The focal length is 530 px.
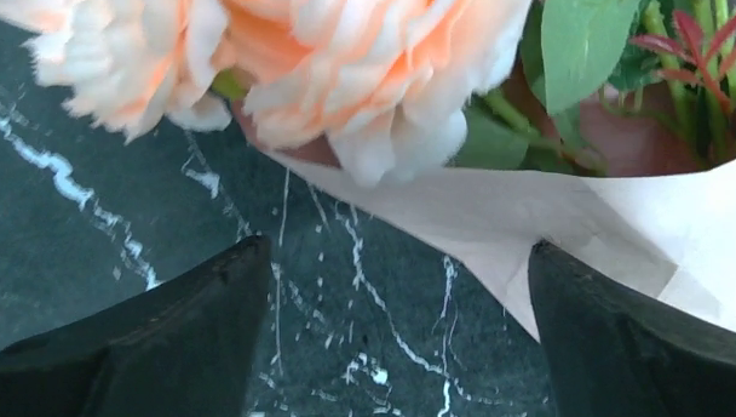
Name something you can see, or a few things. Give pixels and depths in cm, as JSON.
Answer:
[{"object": "flowers", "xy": [362, 23], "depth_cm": 8.2}]

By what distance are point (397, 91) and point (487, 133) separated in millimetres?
43

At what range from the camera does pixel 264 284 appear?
0.481ft

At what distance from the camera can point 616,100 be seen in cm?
14.7

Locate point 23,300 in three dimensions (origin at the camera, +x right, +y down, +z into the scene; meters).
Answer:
(-0.114, 0.030, 0.183)

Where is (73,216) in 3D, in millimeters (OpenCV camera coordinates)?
(-92, 2, 170)

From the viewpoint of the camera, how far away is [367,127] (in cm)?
9.8

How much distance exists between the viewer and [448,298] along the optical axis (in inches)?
7.79

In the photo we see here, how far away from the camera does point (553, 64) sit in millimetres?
103

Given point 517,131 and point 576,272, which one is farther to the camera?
point 517,131

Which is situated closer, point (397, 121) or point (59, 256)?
point (397, 121)

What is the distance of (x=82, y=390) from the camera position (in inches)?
2.61

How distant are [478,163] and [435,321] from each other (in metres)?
0.09

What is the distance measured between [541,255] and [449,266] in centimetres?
6.1

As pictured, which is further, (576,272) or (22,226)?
(22,226)

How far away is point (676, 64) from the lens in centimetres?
12.5

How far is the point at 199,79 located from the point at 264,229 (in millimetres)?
92

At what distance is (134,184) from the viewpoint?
16.6cm
